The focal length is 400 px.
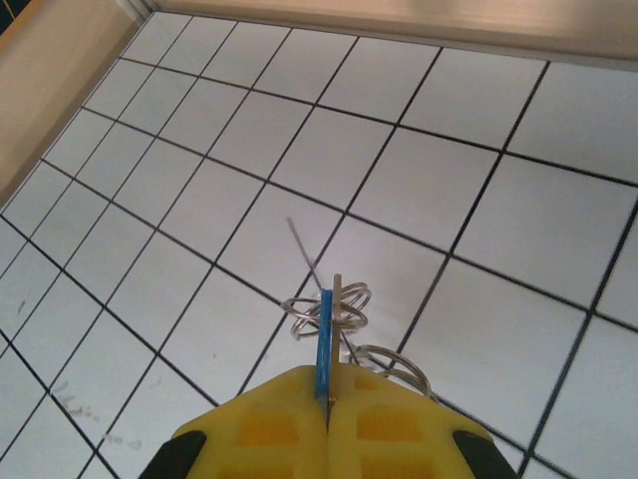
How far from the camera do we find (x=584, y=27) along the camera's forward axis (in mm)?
331

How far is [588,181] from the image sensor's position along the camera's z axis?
0.292 metres

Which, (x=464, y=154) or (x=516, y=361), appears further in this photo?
(x=464, y=154)

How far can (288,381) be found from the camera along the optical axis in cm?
8.2

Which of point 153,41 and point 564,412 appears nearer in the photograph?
point 564,412

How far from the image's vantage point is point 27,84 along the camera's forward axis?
591 millimetres

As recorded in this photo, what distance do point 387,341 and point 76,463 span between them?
0.311 m

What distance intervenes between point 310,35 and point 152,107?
238mm

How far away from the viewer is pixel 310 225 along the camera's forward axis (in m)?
0.369

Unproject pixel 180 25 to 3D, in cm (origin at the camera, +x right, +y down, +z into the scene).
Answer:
(-21.0, -33.2, 59.5)

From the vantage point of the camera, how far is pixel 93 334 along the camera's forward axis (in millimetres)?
415

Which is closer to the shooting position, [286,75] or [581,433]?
[581,433]

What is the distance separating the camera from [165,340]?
1.240 ft

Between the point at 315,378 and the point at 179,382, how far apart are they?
320mm

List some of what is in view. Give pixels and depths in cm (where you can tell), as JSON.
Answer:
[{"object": "blue key", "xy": [324, 334], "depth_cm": 7.1}, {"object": "keyring", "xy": [310, 304]}]

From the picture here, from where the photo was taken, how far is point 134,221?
46.2 cm

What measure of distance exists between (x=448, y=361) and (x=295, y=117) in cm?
29.2

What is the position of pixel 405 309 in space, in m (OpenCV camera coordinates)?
(0.067, 0.051, 0.306)
